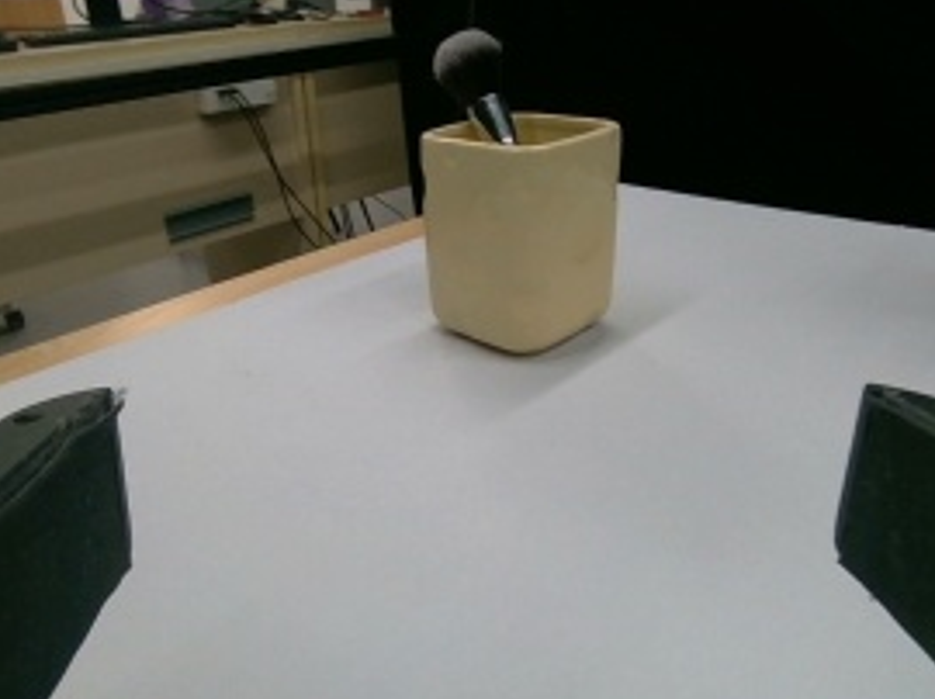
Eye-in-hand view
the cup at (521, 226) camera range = 14 in
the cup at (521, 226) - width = 4 in
